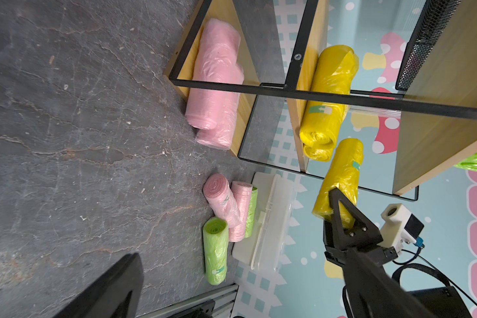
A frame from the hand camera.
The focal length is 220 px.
The pink roll seen at 216,190 sits 328 millimeters from the gripper's fingertips.
The camera depth at the glossy yellow roll seen at 342,175 is 365 millimeters.
The forward offset of the green roll seen at 214,229 from the gripper's fingertips along the tool axis is 273 millimeters.
To line up with the green roll seen at 214,229, the gripper must shift left.
